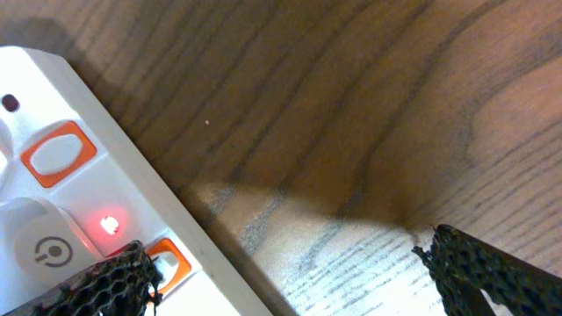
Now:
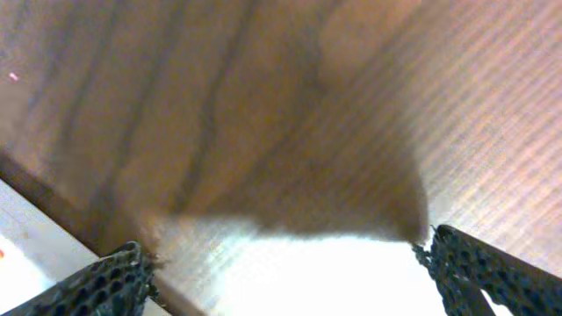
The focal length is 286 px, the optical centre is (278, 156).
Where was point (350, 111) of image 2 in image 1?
[494, 184]
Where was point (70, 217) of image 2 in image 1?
[225, 240]
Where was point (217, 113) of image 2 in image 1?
[369, 171]
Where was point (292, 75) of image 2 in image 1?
[444, 147]
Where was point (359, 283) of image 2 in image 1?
out of view
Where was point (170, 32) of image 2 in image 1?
[342, 100]
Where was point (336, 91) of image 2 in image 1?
[483, 165]
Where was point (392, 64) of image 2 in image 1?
[544, 147]
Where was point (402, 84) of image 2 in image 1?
[551, 166]
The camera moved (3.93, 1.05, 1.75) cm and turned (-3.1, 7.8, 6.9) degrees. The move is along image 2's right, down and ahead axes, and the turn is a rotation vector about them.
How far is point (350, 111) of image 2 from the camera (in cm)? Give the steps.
In image 1: (494, 184)
Lens distortion: small
Without the rotation = (494, 184) rotated by (3.1, -7.8, -6.9) degrees = (439, 145)
Parallax in x = 439 - 350 = 89 px
Pixels from centre = 439 - 278 = 161 px
Depth = (focal length * move right - pixels from centre * move ahead) / parallax = (286 * 3.93 - 161 * 1.75) / 89 = (1123.98 - 281.75) / 89 = 842.23 / 89 = 9.5 cm
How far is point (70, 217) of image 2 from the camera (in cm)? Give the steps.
In image 1: (225, 240)
Lens distortion: small
Without the rotation = (225, 240) rotated by (3.1, -7.8, -6.9) degrees = (195, 234)
Parallax in x = 195 - 70 = 125 px
Pixels from centre = 195 - 278 = -83 px
Depth = (focal length * move right - pixels from centre * move ahead) / parallax = (286 * 3.93 - (-83) * 1.75) / 125 = (1123.98 - (-145.25)) / 125 = 1269.23 / 125 = 10.2 cm
